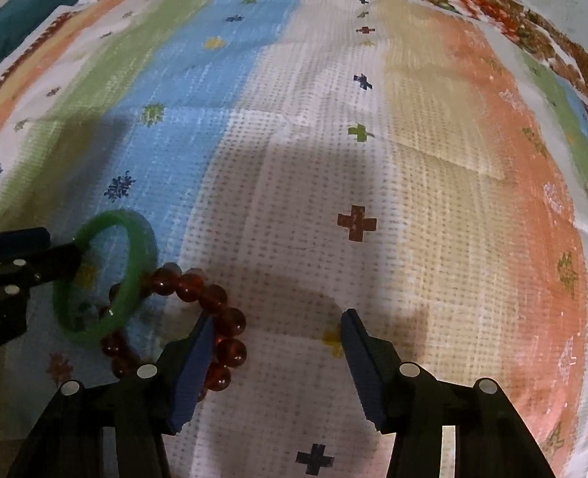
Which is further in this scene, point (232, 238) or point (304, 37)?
point (304, 37)

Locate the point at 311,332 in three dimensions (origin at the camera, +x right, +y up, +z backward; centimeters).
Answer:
(0.8, -4.1, -11.7)

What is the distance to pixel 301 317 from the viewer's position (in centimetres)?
11.9

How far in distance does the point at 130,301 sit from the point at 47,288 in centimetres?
7.3

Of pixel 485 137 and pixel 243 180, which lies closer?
pixel 243 180

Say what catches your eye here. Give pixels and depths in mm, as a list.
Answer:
- red beads (230, 322): 114 mm

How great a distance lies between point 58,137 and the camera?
16.2cm

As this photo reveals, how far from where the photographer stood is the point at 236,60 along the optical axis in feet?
0.619

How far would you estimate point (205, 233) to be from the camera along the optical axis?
0.437 feet

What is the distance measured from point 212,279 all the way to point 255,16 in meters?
0.287

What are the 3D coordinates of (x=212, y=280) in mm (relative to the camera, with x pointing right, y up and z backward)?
(-38, -19, -124)

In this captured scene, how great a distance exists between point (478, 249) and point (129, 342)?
196mm

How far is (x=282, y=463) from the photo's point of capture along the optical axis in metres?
0.093

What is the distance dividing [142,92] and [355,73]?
16.9 centimetres

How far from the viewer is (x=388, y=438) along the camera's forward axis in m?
0.099

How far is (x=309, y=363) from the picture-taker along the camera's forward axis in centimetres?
11.2

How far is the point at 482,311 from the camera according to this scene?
0.406 feet
